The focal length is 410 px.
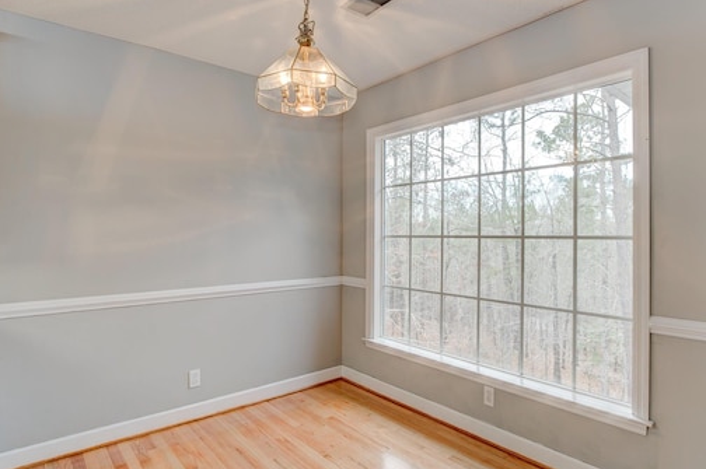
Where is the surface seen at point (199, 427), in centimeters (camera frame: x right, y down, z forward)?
(-106, 134, 283)

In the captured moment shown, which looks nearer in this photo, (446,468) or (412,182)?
(446,468)

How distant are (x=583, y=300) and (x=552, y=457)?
0.90 metres

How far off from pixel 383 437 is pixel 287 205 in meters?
1.92

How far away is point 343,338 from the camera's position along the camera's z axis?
3767 millimetres

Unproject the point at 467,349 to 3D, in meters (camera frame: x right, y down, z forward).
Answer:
(0.79, 0.79, 2.76)

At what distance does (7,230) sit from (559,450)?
130 inches

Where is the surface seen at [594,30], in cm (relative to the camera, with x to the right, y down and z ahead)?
(127, -107, 214)

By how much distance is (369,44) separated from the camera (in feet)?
9.05

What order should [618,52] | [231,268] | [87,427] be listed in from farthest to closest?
1. [231,268]
2. [87,427]
3. [618,52]

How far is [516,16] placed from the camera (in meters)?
2.35

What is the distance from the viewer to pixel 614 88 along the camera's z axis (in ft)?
6.90

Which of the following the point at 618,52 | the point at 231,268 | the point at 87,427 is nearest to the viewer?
the point at 618,52

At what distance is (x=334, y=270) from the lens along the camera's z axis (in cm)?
375

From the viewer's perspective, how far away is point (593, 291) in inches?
84.0

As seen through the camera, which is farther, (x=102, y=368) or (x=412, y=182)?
(x=412, y=182)

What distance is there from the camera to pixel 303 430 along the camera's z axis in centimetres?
275

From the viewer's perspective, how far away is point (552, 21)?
2.31 meters

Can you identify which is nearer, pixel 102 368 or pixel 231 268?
pixel 102 368

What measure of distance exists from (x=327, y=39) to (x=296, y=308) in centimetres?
207

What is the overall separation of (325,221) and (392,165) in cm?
78

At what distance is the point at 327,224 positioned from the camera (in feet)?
12.1

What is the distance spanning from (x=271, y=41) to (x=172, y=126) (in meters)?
0.89
